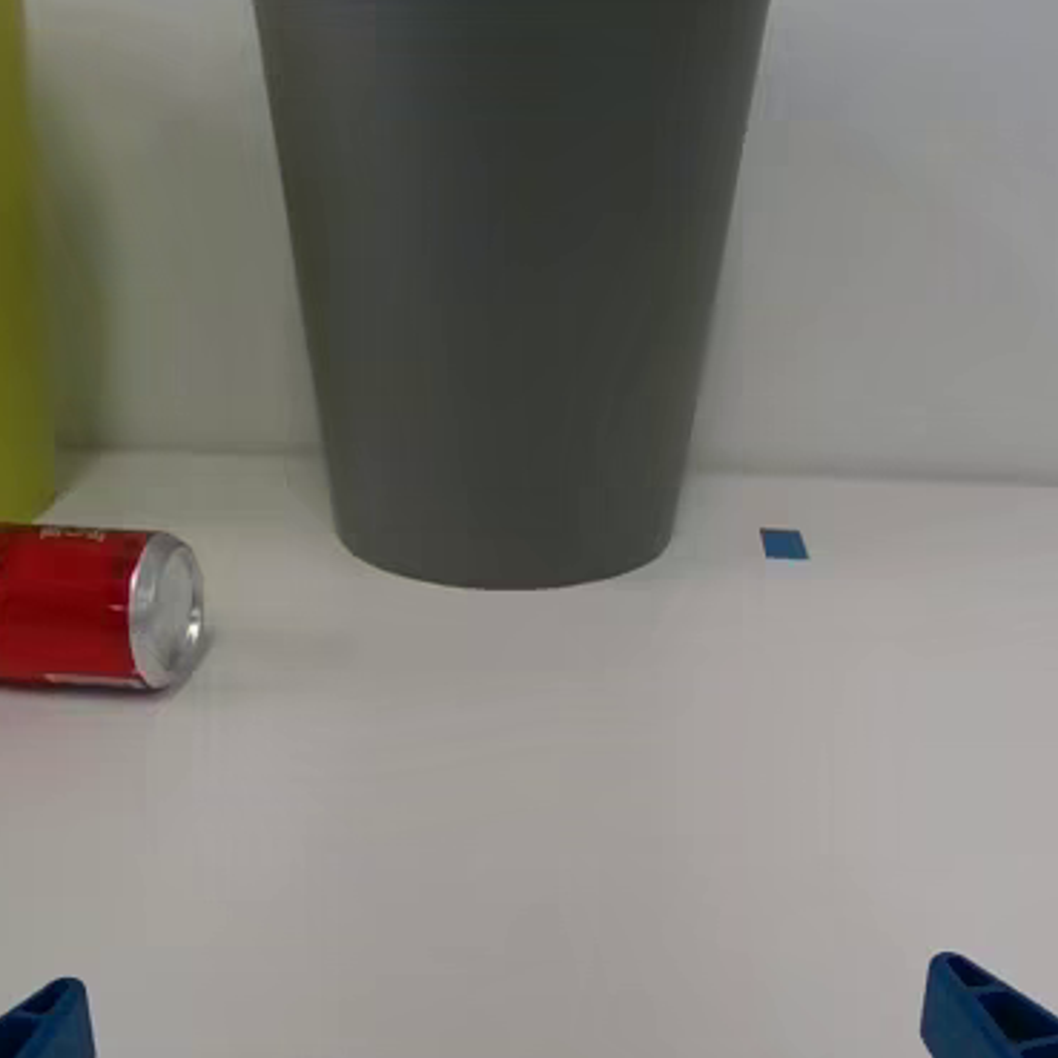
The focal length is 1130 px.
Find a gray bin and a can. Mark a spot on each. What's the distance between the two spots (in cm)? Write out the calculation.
Gray bin: pixel (511, 222), depth ≈ 39.0 cm
Can: pixel (4, 603), depth ≈ 35.6 cm
Gap in the image plane ≈ 21.0 cm
Depth gap = 39.0 − 35.6 = 3.4 cm
Total distance = √(gap in the image plane² + depth gap²) = √(21.0² + 3.4²) = 21.3 cm
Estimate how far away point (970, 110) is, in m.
0.530
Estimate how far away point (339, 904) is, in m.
0.287
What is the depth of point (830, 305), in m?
0.576
